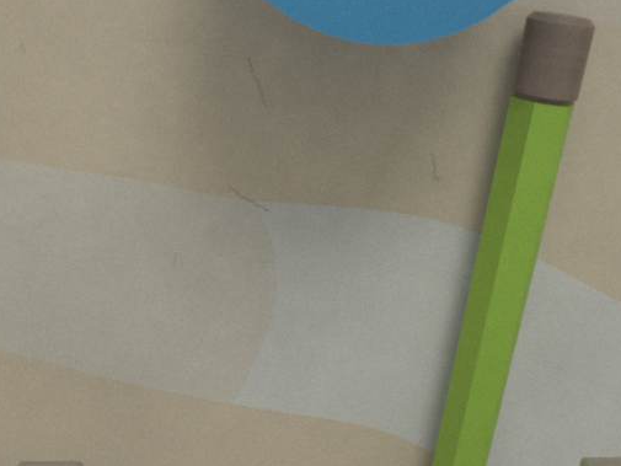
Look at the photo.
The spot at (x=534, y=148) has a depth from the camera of 0.109m.
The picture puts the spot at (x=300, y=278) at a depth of 0.128m.
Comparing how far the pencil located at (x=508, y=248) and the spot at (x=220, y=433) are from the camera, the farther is the spot at (x=220, y=433).
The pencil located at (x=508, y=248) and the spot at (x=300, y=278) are 0.036m apart.
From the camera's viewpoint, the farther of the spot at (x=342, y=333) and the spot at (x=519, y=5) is the spot at (x=342, y=333).
